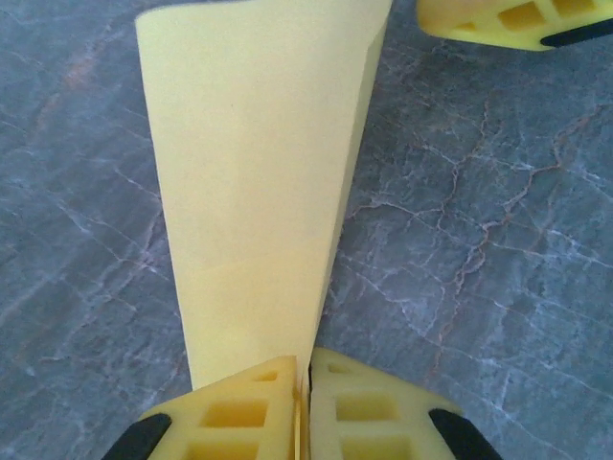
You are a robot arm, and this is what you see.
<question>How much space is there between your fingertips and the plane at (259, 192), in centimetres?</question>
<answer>5.3 centimeters.</answer>
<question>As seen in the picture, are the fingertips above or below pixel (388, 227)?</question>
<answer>Below.</answer>
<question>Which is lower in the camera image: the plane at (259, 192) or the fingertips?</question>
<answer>The fingertips.</answer>
